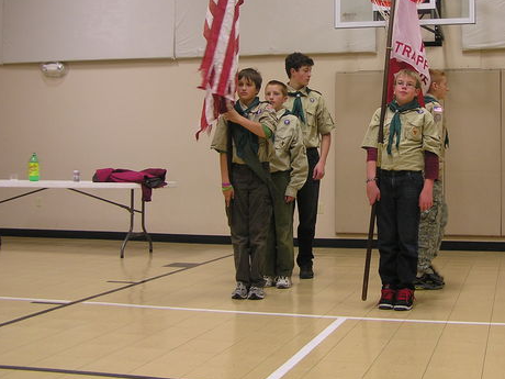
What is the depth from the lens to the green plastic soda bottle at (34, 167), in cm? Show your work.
Edges: (33, 152), (34, 181)
Physical size parallel to the image plane ≈ 30.4 cm
Size in pixels = √((34 - 33)² + (181 - 152)²) = 29 px
Focal length ≈ 680 px
Distance from the camera = focal length × physical size / size in pixels = 680 × 30.4 / 29 = 712.8 cm
